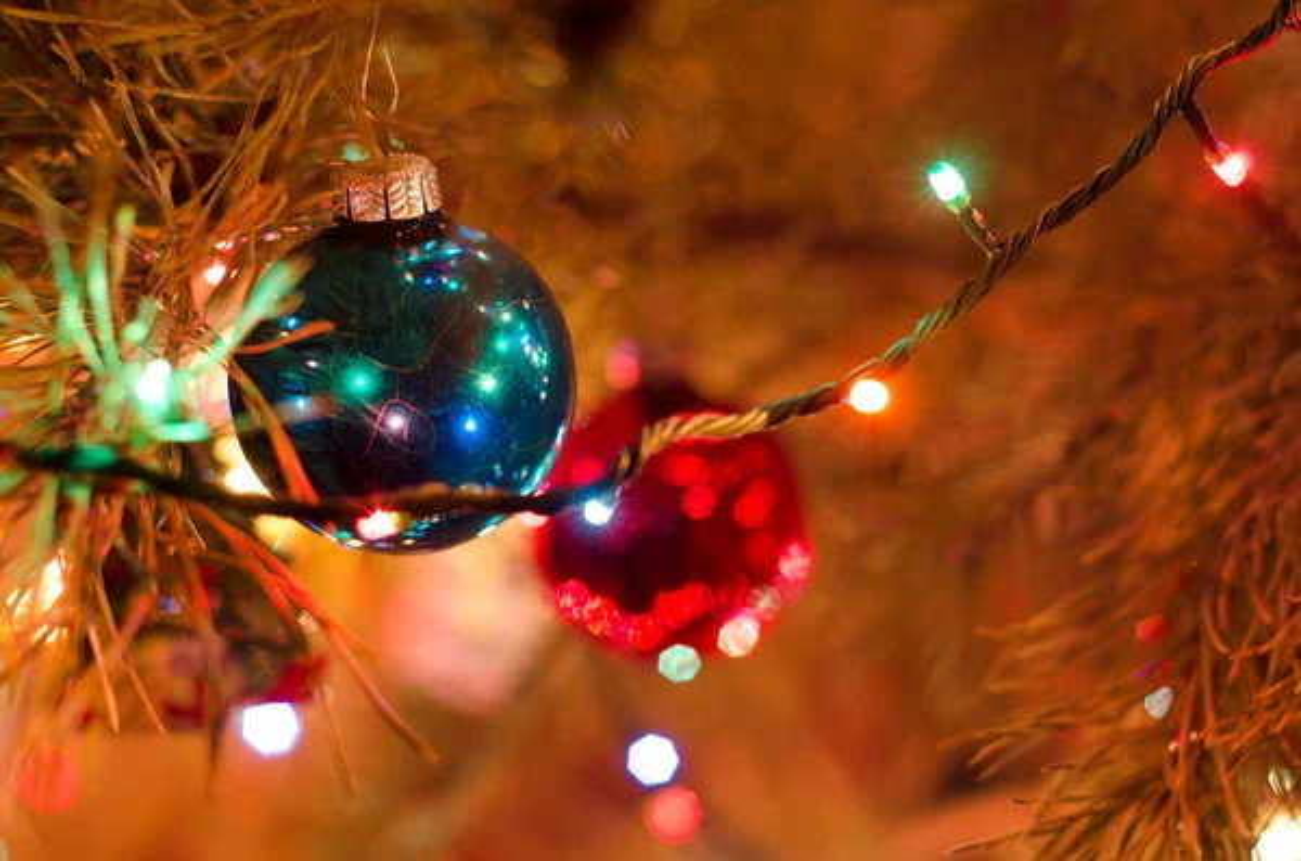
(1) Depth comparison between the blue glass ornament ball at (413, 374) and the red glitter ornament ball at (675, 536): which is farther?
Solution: red glitter ornament ball
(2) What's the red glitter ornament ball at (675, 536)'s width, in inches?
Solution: 2.6
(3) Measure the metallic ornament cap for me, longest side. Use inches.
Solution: 0.7
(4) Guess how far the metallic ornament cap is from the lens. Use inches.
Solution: 11.3
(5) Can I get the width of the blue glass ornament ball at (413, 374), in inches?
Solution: 2.1
